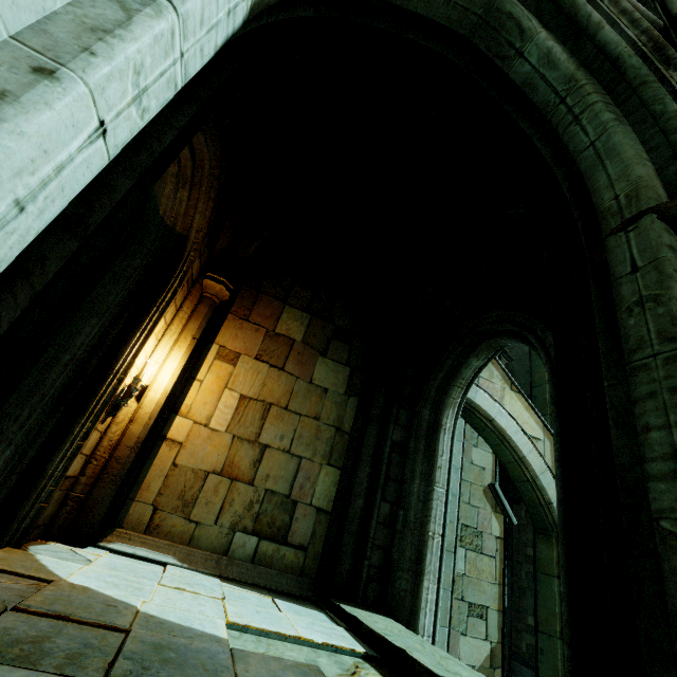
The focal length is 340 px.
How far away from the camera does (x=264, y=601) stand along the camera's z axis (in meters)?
4.67

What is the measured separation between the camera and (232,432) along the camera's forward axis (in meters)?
6.20

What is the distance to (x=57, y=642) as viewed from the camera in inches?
85.0

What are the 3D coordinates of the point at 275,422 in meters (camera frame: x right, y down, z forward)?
(-1.22, 1.62, 6.54)

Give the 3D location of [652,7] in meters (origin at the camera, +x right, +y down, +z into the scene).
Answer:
(3.04, -3.20, 3.28)

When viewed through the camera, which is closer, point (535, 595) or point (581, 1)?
point (581, 1)

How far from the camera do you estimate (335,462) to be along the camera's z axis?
665 cm

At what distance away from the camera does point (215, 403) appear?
6289 mm

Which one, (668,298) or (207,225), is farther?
(207,225)

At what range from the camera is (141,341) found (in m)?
4.97

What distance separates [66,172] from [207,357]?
5.94m

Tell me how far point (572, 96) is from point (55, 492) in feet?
21.8

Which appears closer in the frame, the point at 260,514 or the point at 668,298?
the point at 668,298

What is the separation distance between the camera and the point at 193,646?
8.32ft

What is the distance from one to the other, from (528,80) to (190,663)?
4.85 metres

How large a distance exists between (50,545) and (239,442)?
2736 millimetres

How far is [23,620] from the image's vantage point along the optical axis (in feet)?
7.55

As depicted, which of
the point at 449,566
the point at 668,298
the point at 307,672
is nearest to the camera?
the point at 668,298

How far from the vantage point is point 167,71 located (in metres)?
1.22

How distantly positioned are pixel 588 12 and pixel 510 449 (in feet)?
24.0

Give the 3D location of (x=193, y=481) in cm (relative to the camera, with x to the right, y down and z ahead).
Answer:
(-244, 241, 569)

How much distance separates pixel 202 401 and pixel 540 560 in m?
7.67

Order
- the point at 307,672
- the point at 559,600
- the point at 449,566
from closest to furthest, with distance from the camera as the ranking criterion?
1. the point at 307,672
2. the point at 559,600
3. the point at 449,566
